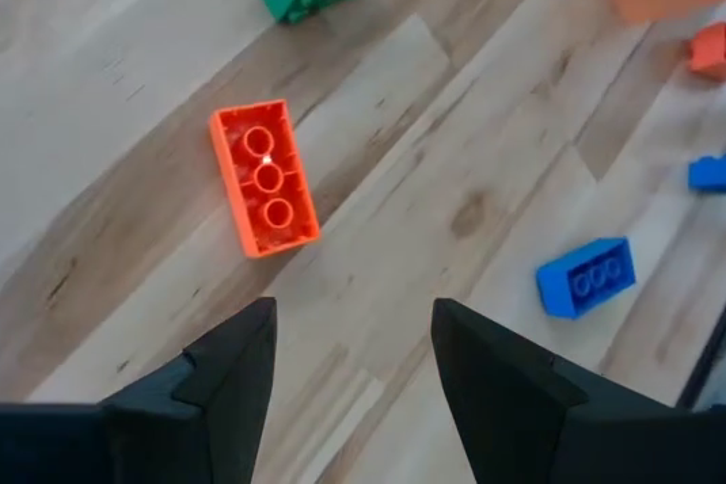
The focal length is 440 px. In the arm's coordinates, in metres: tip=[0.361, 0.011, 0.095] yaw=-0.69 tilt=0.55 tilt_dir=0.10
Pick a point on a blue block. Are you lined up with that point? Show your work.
Blue block: pixel (580, 279)
Where the gripper would land: (249, 291)
Offset right in the picture ≈ 0.206 m
Offset up in the picture ≈ 0.002 m
Picture right, in the arm's axes = (cos(yaw), sin(yaw)) = (cos(-0.69), sin(-0.69)) = (0.771, -0.637)
Picture up, in the arm's axes = (-sin(yaw), cos(yaw)) = (0.637, 0.771)
Move = offset right * picture right + offset up * picture up = 0.206 * (0.771, -0.637) + 0.002 * (0.637, 0.771) = (0.160, -0.130) m
Target = tip + move = (0.361, 0.011) + (0.160, -0.130) = (0.521, -0.119) m
Length of the move = sqrt(0.160^2 + (-0.130)^2) = 0.206 m
Lined up (within 0.02 m)? 0.206 >= 0.02, so no
